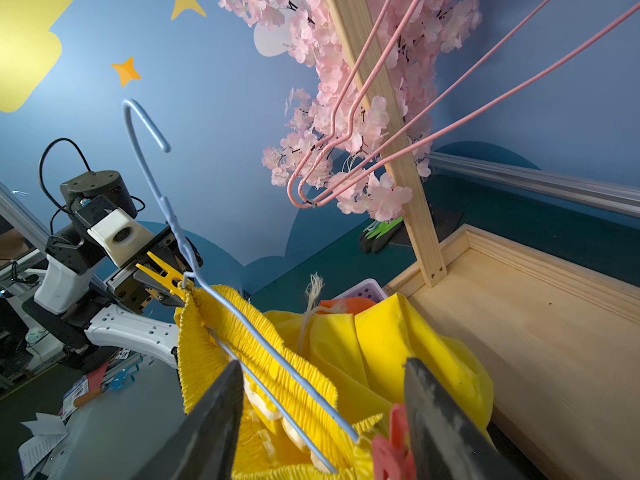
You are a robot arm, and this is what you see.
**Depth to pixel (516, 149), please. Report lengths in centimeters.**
59.4 centimeters

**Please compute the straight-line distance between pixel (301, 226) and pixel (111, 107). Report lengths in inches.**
22.2 inches

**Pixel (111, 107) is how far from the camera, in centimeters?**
61.2 centimeters

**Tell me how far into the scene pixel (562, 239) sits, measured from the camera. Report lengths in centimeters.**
50.8 centimeters

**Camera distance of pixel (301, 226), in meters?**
0.876 meters

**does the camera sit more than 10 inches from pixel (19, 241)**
yes

